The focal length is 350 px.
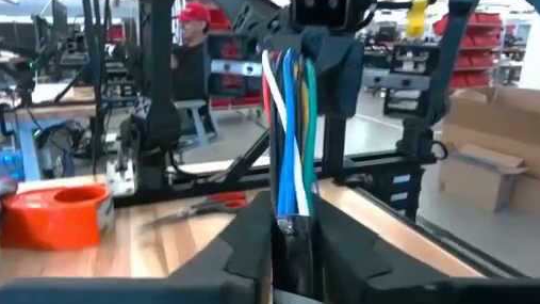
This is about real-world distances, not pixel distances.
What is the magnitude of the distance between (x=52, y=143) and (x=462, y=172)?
9.237 ft

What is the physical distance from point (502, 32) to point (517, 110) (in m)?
2.75

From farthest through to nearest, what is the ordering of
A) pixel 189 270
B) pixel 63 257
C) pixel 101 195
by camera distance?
pixel 101 195, pixel 63 257, pixel 189 270

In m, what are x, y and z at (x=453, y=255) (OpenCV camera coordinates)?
(0.242, 0.137, 0.465)

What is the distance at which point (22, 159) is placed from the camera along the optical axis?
1916mm

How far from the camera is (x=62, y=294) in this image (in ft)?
0.11

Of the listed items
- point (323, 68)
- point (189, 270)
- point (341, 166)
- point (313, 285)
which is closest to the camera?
point (189, 270)

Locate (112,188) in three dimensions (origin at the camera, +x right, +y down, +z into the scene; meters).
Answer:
(-0.278, 0.064, 0.597)

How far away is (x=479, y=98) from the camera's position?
98.35 inches

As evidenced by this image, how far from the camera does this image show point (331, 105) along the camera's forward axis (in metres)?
0.26

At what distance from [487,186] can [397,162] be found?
1.94 metres

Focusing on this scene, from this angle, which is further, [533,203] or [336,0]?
[533,203]

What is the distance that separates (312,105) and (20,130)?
2.24m

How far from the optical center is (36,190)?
0.50 metres

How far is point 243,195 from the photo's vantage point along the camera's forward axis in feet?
2.02

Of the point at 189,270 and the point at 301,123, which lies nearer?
the point at 189,270

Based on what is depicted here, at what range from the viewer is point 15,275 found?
1.336 ft

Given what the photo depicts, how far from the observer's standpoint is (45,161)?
2.10 m

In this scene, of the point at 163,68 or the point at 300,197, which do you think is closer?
the point at 300,197

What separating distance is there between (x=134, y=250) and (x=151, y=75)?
261 millimetres

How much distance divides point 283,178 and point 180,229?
462 millimetres

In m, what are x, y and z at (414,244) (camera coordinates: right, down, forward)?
(0.201, 0.129, 0.489)

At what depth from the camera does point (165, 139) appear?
0.58m
